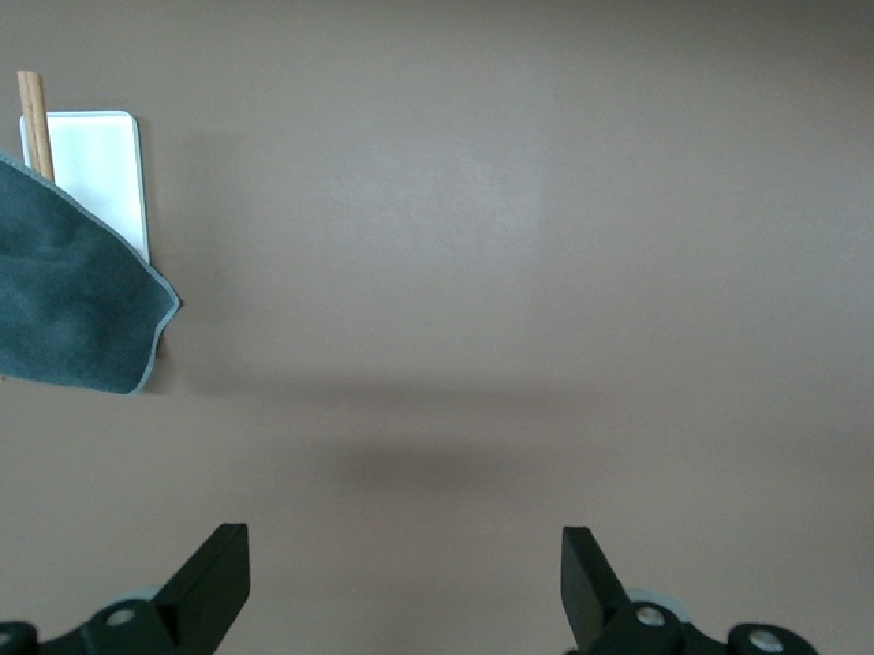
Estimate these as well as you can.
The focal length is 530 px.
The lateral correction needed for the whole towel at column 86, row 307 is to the left.
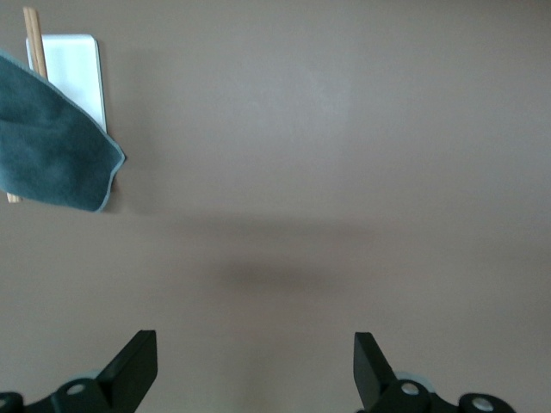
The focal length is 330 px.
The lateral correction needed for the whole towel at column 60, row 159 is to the left.
